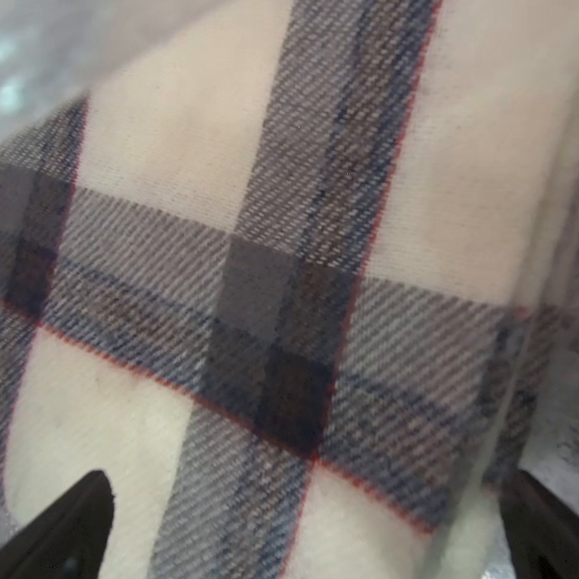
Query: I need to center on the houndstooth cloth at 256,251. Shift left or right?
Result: left
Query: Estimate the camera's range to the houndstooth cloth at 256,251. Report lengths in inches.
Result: 5.0
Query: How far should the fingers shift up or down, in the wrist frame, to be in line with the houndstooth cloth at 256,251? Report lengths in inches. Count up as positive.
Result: 1.4
